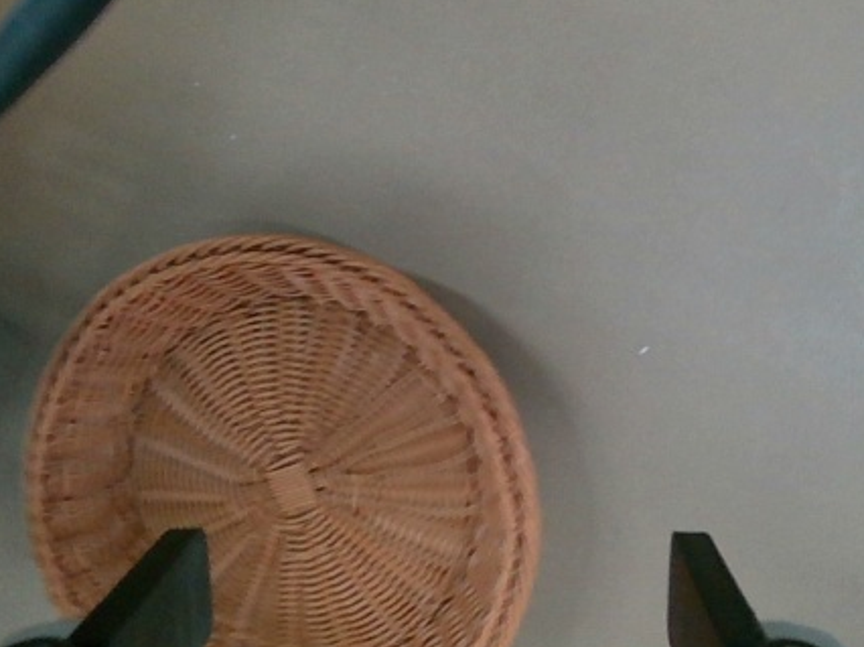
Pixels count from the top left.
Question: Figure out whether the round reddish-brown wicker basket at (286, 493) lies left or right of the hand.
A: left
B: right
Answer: A

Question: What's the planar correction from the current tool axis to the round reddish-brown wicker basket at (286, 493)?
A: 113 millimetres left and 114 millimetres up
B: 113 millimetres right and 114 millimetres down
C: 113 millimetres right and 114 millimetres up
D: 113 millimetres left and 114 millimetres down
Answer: D

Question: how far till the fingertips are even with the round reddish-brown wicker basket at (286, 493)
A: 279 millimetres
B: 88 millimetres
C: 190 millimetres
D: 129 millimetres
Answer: A

